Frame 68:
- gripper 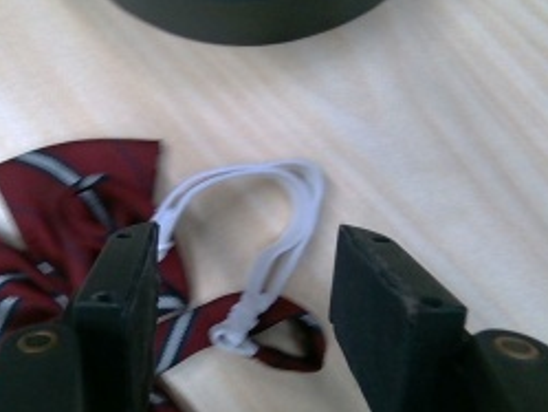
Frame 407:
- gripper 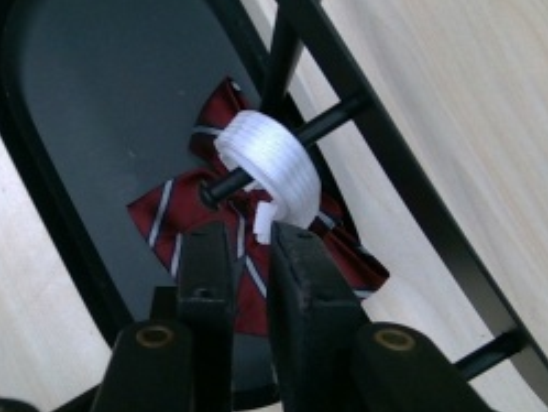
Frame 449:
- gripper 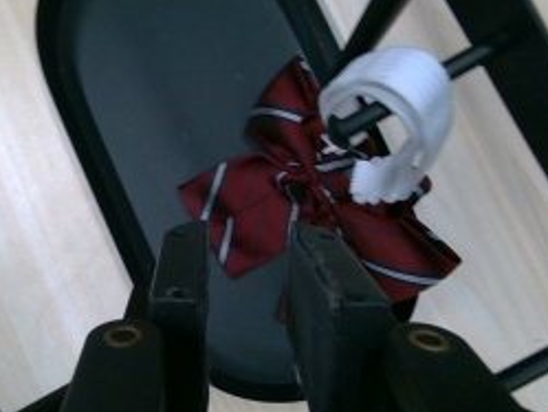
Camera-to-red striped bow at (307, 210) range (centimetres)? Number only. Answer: 27.3
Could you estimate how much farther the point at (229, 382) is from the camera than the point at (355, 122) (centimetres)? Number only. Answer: 16.8
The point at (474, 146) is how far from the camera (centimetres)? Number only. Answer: 30.1
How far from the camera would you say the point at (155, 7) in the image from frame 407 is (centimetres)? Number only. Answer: 28.4
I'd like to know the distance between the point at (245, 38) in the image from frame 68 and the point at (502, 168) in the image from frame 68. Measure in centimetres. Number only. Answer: 9.3
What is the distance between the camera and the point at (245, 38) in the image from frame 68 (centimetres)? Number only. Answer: 16.0
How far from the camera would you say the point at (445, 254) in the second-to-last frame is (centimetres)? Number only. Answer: 12.3
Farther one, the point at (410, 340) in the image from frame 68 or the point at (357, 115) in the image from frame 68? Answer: point at (357, 115) in the image from frame 68
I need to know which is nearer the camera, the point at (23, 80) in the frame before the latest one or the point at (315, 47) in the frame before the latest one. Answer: point at (315, 47) in the frame before the latest one
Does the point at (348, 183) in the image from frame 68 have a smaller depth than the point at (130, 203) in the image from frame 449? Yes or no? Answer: Yes.
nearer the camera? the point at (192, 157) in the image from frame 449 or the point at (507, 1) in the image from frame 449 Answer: point at (507, 1) in the image from frame 449
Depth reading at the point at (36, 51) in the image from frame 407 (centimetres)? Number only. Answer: 27.8
